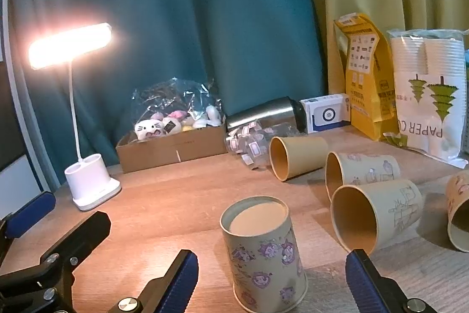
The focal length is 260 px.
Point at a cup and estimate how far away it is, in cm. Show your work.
Position in the image: (269, 277)
Edges: (230, 265), (297, 247)
Apparent size = sqrt((297 - 230)^2 + (265 - 247)^2) = 69 px
Real size ≈ 5.3 cm
Distance from the camera = focal length * real size / apparent size = 260 * 5.3 / 69 = 20.0 cm
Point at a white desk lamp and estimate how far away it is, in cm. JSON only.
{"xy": [91, 184], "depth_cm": 42.7}
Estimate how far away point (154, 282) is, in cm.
8.9
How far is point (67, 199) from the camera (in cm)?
46.1
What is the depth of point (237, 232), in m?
0.187
